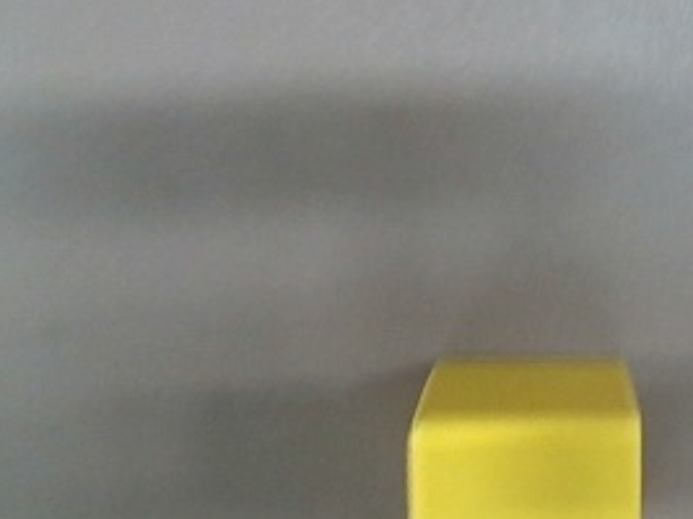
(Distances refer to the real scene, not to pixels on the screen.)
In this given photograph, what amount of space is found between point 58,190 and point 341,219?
0.072m

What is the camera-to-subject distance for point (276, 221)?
26.1 centimetres

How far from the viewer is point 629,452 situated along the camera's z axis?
0.199 m

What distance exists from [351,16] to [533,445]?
4.48 inches

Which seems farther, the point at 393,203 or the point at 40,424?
the point at 40,424

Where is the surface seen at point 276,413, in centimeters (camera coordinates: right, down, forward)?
(-1.7, 4.0, 27.0)

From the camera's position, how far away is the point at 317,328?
0.866 ft

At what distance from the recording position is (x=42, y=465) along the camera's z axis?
0.932 ft

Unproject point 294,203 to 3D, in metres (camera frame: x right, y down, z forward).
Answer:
(-0.012, -0.014, 0.260)

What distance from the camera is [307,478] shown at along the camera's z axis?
0.271 m

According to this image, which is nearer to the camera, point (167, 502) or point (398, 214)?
point (398, 214)

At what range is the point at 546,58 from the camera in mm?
241

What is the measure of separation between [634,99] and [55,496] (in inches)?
7.19

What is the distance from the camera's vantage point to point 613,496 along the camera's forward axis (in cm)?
20.0

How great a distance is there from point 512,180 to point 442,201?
1.8 centimetres

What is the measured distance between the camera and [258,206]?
261mm

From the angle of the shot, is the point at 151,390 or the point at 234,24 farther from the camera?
the point at 151,390

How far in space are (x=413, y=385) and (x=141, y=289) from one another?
74 millimetres

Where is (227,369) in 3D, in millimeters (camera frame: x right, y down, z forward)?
(-29, 28, 270)

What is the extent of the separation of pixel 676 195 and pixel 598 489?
8.0 cm

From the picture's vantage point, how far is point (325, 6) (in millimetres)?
249
